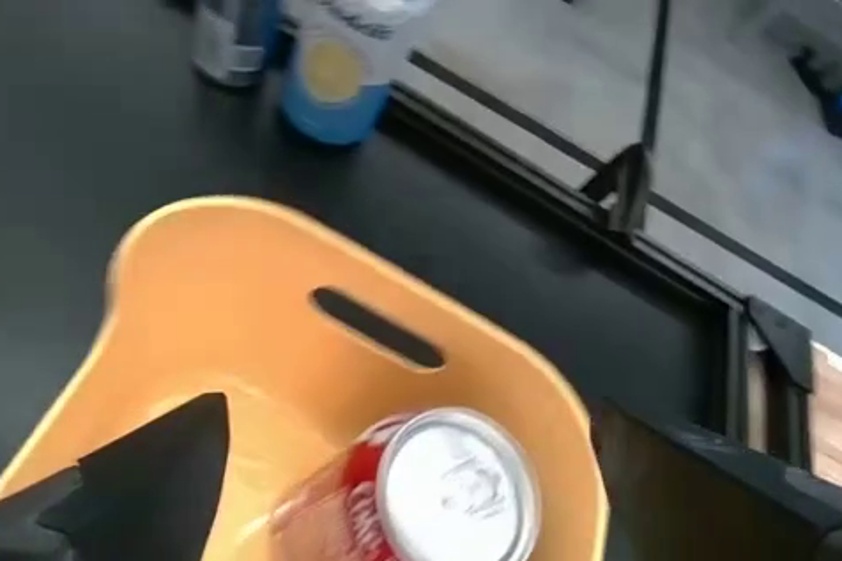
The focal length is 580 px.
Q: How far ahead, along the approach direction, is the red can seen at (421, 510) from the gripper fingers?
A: Still 1.7 in.
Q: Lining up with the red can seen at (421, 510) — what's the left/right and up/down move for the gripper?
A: Shift it 0.4 in right and 2.2 in down.
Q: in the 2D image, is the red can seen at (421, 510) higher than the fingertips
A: No.
